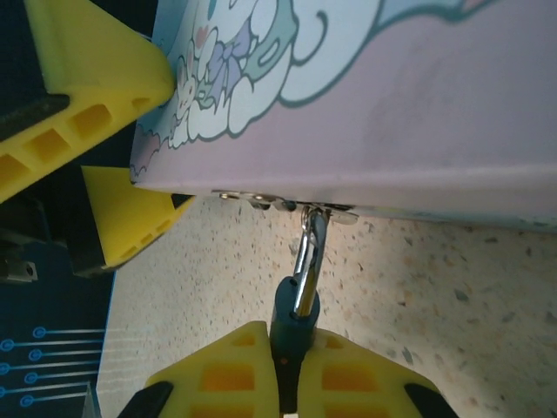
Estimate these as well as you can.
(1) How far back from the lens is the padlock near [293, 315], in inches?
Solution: The depth of the padlock near [293, 315] is 3.0in.
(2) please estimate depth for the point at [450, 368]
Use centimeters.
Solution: The point at [450, 368] has a depth from the camera of 9.5cm.
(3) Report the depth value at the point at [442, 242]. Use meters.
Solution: From where the picture was taken, the point at [442, 242] is about 0.103m away.
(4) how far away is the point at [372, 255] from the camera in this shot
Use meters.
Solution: The depth of the point at [372, 255] is 0.125m.
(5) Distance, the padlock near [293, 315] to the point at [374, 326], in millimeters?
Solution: Measured in 3D, the distance from the padlock near [293, 315] to the point at [374, 326] is 55mm.
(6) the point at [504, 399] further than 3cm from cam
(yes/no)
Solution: yes
